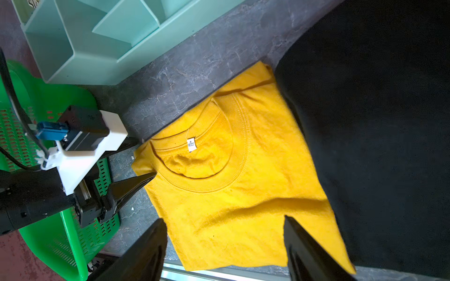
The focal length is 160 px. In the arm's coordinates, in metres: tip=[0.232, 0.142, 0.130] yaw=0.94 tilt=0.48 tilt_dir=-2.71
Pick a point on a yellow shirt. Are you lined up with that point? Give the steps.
Yellow shirt: pixel (224, 191)
Where the gripper would land: (260, 162)
Error right in the picture: about -0.048 m
Error up in the picture: about -0.050 m
Picture right, in the arm's axes = (cos(yaw), sin(yaw)) = (cos(0.94), sin(0.94)) = (0.590, 0.808)
Picture up, in the arm's axes = (-sin(yaw), cos(yaw)) = (-0.808, 0.590)
Move = error right * picture right + error up * picture up = -0.048 * (0.590, 0.808) + (-0.050) * (-0.808, 0.590) = (0.012, -0.068) m
Target = tip + move = (0.232, 0.142) + (0.012, -0.068) = (0.244, 0.074) m
Length of the move = sqrt(0.012^2 + (-0.068)^2) = 0.069 m
Lined up (within 0.02 m)? 0.069 >= 0.02, so no
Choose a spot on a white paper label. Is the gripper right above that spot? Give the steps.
White paper label: pixel (191, 142)
Where the gripper would land: (260, 162)
Error right in the picture: about -0.097 m
Error up in the picture: about 0.014 m
Picture right, in the arm's axes = (cos(yaw), sin(yaw)) = (cos(0.94), sin(0.94)) = (0.590, 0.808)
Picture up, in the arm's axes = (-sin(yaw), cos(yaw)) = (-0.808, 0.590)
Move = error right * picture right + error up * picture up = -0.097 * (0.590, 0.808) + 0.014 * (-0.808, 0.590) = (-0.069, -0.070) m
Target = tip + move = (0.232, 0.142) + (-0.069, -0.070) = (0.163, 0.072) m
Length of the move = sqrt((-0.069)^2 + (-0.070)^2) = 0.098 m
Lined up (within 0.02 m)? 0.098 >= 0.02, so no
